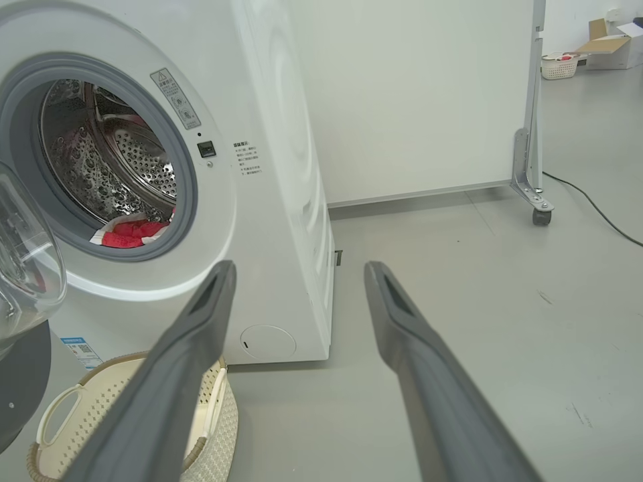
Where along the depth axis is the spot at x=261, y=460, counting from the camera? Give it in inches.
18.0 inches
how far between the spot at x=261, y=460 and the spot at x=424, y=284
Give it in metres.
0.495 metres
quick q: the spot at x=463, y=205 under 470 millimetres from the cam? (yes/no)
No
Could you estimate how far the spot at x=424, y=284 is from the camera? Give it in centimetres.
75.7 centimetres
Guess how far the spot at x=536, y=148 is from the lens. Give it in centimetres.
97.2 centimetres
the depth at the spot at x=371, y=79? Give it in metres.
0.909 metres
